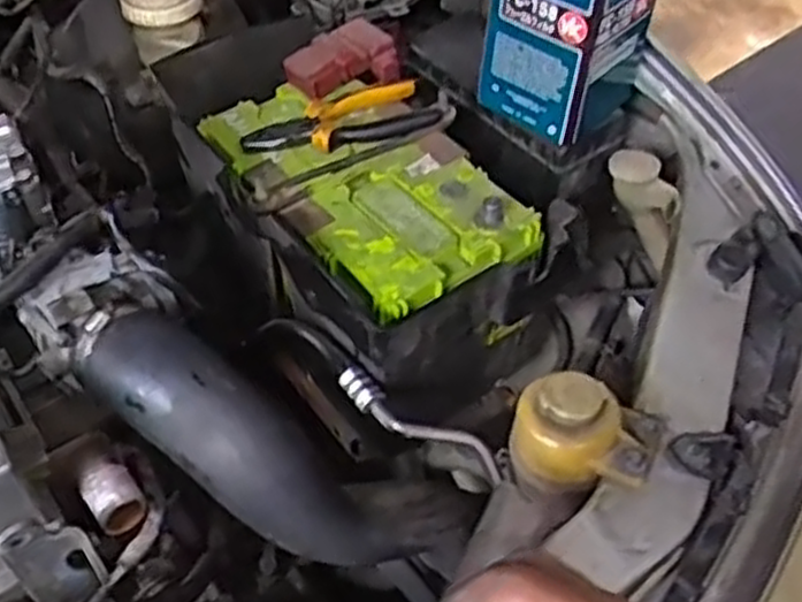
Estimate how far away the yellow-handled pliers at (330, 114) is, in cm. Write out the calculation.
Edges: (241, 147), (439, 100)
True size across the view ≈ 18.3 cm
Size in the image = √((439 − 241)² + (147 − 100)²) = 204 px
Focal length ≈ 880 px
Distance = focal length × true size / size in the image = 880 × 18.3 / 204 = 78.9 cm
